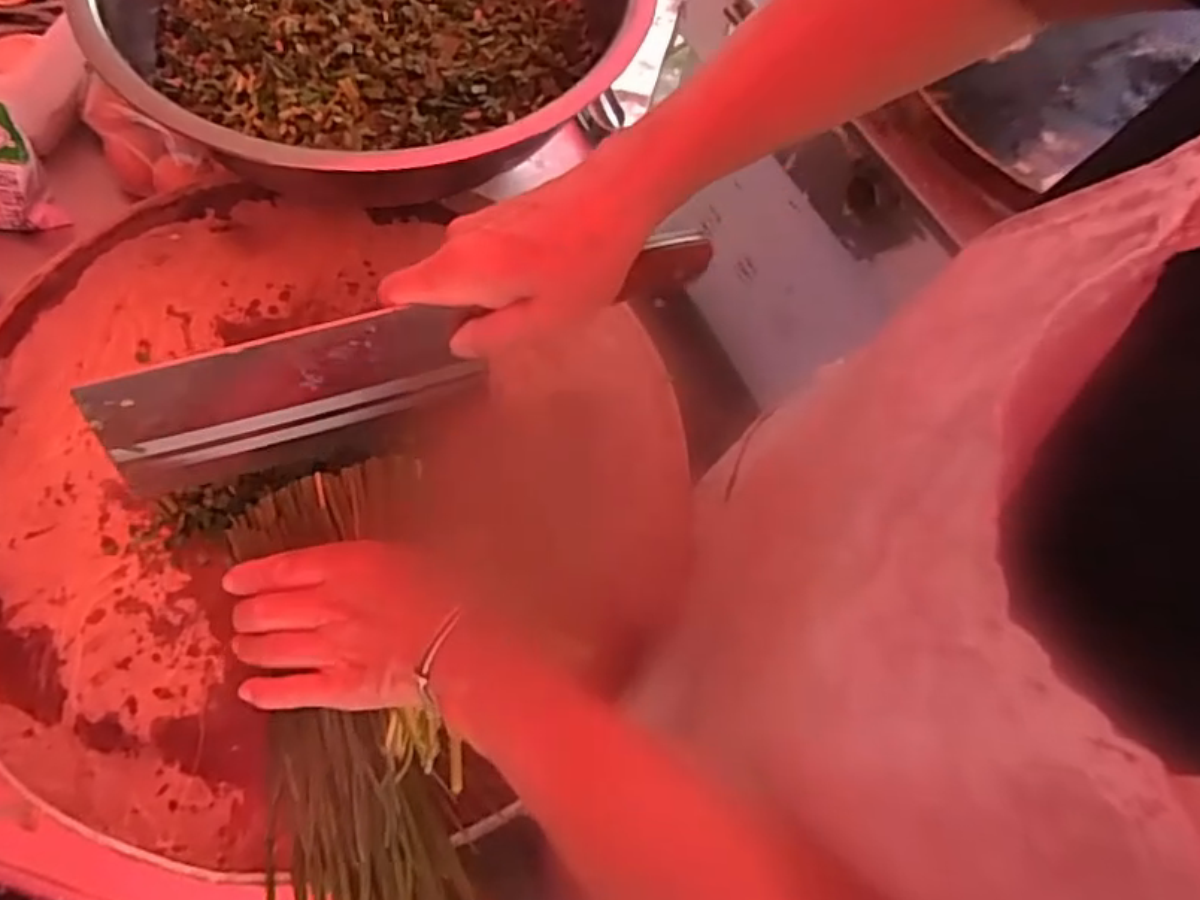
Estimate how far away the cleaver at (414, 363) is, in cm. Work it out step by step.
Endpoints: (83, 420), (708, 265)
True size ≈ 32.9 cm
Size in pixels = √((708 - 83)² + (420 - 265)²) = 644 px
Focal length ≈ 850 px
Distance = focal length × true size / size in pixels = 850 × 32.9 / 644 = 43.4 cm
